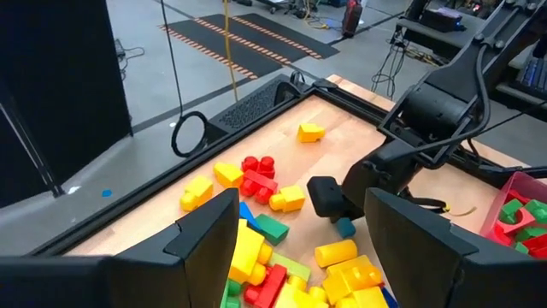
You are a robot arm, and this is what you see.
**Is the red block at x=259, y=186 too wide for gripper fingers that max out at 1.6 centimetres? Yes or no?**
yes

**How far should the green block at x=274, y=229 move left/right, up/down and forward/back, in the camera's frame, to reach where the red block at x=259, y=186 is? Report lengths in centimetres.**
left by 2.7, up by 6.3, forward by 5.0

